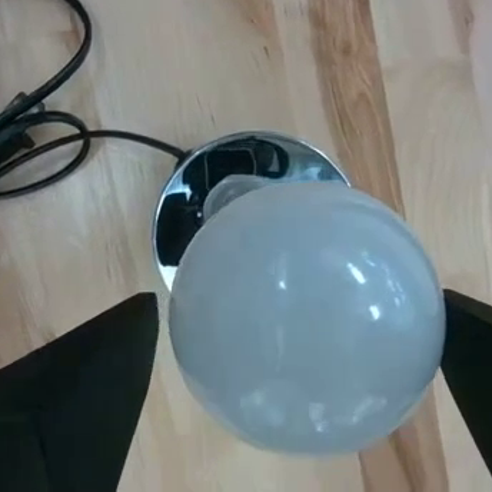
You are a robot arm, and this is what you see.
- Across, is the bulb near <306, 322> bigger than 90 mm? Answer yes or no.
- no
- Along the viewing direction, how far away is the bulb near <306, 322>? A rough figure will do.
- 84 mm
